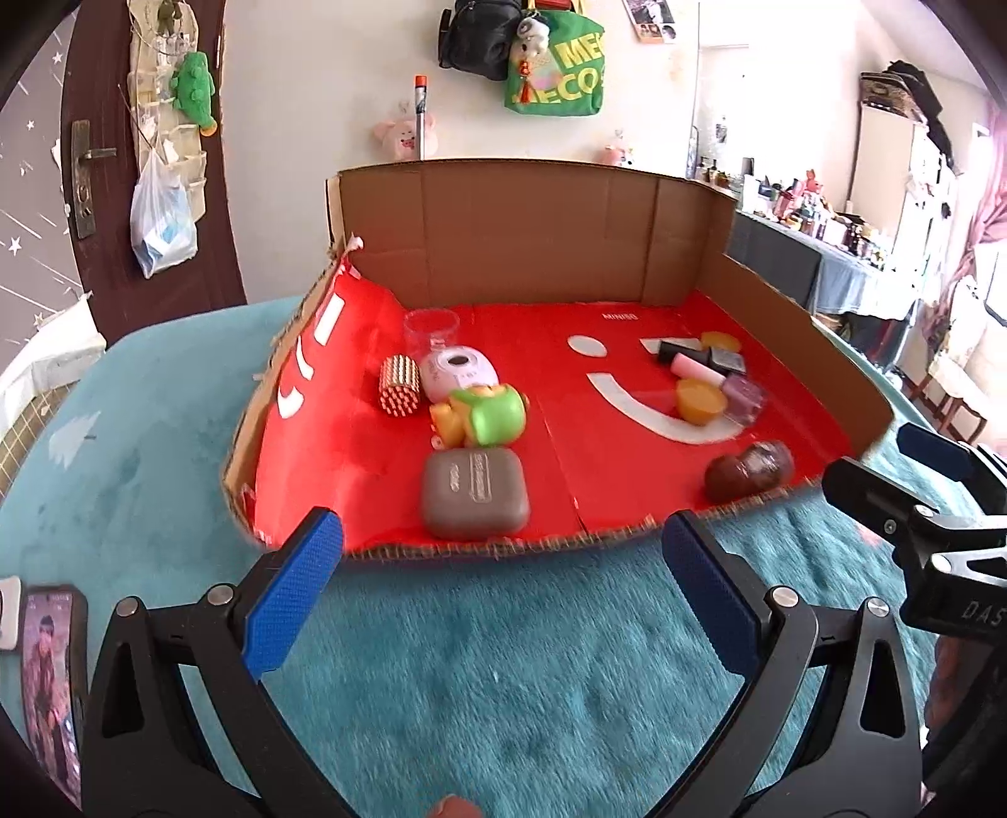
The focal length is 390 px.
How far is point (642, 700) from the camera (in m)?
0.113
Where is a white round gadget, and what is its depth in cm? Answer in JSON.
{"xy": [456, 367], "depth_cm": 23.3}
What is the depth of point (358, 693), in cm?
11.1
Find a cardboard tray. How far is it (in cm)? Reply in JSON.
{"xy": [452, 231], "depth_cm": 31.0}
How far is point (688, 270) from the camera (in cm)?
35.7
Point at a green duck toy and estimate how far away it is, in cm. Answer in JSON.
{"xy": [477, 416], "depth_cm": 18.7}
